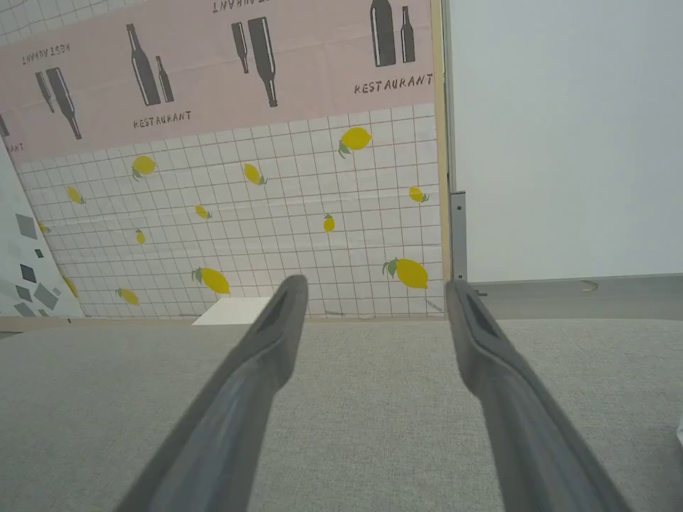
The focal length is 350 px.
- Range to the spot at x=307, y=247? Use cm.
- About 96.5 centimeters.
- Please tell me the depth of the spot at x=427, y=331 as seen from the camera. Use cm.
- About 40.0 centimeters.
- Verify: the spot at x=302, y=83 has smaller depth from the camera than the spot at x=343, y=380.
- No.
- camera distance: the spot at x=509, y=127 less than the spot at x=395, y=419?
- No.
- distance the spot at x=427, y=331 and the spot at x=509, y=127
Use cm.
- About 73.7 centimeters.
- Looking at this photo, what's the depth of the spot at x=359, y=50? Use cm.
- About 75.0 centimeters.
- how far the spot at x=307, y=247 from the spot at x=343, y=380
Use cm.
- About 65.0 centimeters.
- What's the straight distance from the spot at x=395, y=419 over to the spot at x=302, y=83? Use cm.
- About 75.8 centimeters.
